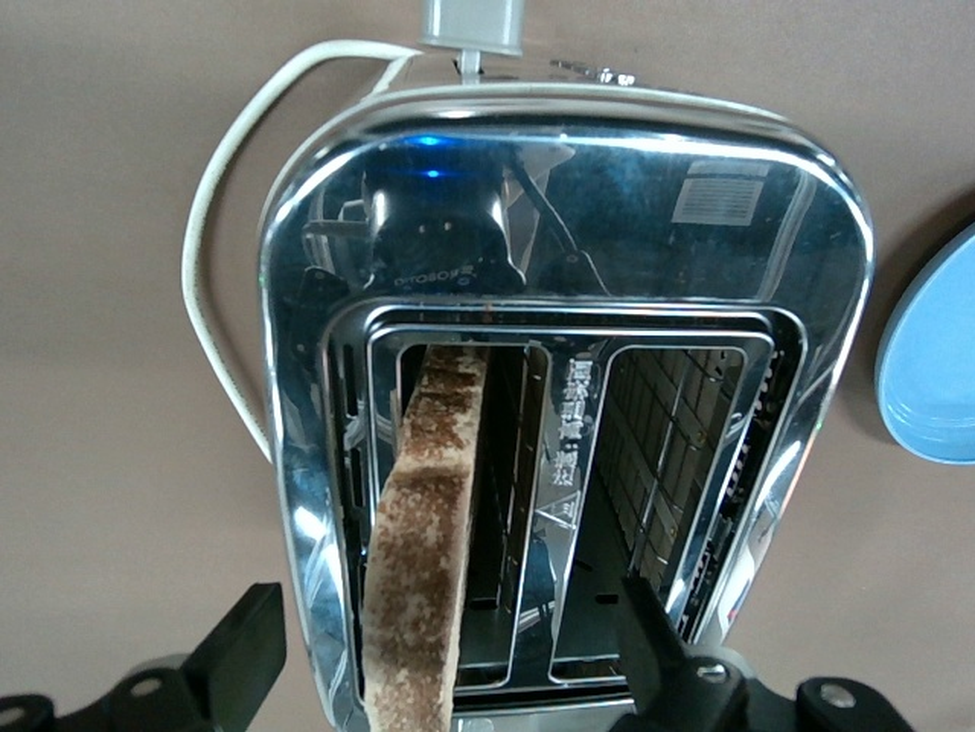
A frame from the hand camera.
toaster position in the image:
(564, 443)
